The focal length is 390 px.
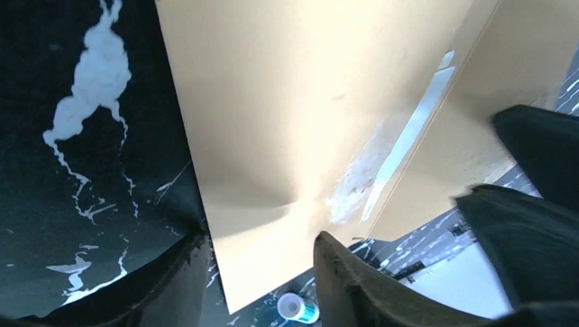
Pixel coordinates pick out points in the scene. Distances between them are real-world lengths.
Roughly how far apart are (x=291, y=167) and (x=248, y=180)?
0.017 meters

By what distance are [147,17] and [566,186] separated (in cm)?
16.5

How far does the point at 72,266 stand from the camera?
116 millimetres

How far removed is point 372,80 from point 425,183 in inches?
4.40

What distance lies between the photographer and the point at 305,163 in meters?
0.141

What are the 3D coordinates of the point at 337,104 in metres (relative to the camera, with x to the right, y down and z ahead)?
(0.015, -0.018, 0.123)

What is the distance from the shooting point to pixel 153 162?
0.331ft

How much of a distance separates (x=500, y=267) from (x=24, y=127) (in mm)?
142

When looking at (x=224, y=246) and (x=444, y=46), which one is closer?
(x=444, y=46)

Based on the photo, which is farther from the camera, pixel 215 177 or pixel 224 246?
pixel 224 246

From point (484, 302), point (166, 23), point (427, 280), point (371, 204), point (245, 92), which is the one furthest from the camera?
point (427, 280)

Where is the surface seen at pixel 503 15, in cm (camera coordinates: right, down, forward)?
(7.1, -4.9, 13.7)

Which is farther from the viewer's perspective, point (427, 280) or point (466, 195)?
point (427, 280)

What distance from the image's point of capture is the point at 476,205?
0.407ft

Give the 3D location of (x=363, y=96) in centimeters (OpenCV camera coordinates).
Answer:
(2.3, -2.1, 12.8)

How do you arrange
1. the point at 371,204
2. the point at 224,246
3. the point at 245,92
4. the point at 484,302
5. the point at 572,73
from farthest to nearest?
the point at 484,302 → the point at 572,73 → the point at 371,204 → the point at 224,246 → the point at 245,92

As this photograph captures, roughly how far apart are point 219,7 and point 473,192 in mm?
94

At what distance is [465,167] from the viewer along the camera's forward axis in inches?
8.01

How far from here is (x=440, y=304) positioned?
78mm

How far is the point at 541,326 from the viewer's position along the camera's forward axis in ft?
0.109

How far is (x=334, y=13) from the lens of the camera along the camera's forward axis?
93 mm

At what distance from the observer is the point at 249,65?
91 mm
